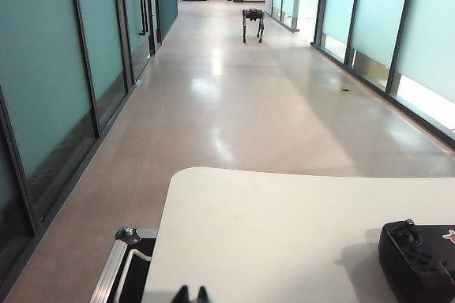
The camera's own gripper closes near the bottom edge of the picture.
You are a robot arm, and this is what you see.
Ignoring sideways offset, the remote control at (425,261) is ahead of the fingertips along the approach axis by 0.205 m.
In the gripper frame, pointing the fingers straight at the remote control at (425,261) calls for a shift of 0.209 m right and 0.191 m down.
